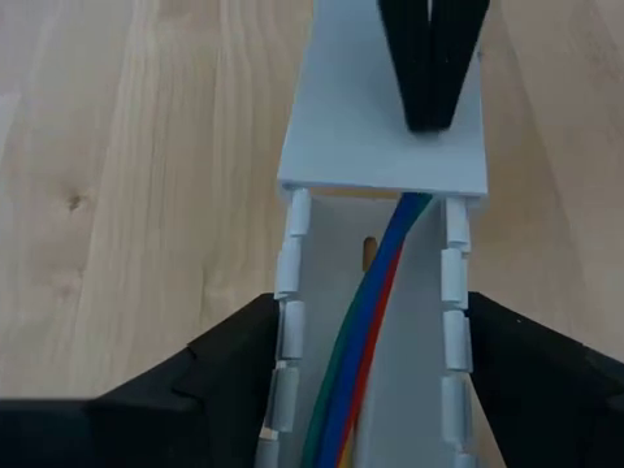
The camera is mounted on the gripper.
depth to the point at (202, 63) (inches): 7.3
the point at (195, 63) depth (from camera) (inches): 7.3
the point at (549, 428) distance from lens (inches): 2.7
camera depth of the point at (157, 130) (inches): 6.8
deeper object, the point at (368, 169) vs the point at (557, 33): point at (557, 33)
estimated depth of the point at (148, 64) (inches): 7.4
